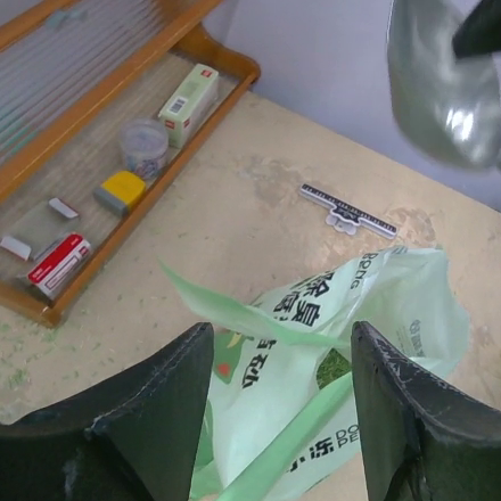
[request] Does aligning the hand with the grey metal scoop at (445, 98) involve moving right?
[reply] yep
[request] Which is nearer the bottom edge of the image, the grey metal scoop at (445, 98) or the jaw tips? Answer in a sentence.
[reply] The jaw tips are nearer the bottom of the image than the grey metal scoop at (445, 98).
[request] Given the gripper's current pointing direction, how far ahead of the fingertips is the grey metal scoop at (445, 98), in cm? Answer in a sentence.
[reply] The forward distance from the fingertips along the approach axis to the grey metal scoop at (445, 98) is 17.0 centimetres.
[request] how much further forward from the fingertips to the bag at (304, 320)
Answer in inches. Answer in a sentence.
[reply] The along-axis distance from the fingertips to the bag at (304, 320) works out to 3.8 inches.
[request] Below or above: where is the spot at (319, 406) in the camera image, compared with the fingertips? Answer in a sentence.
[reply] In the camera image, the spot at (319, 406) is below the fingertips.
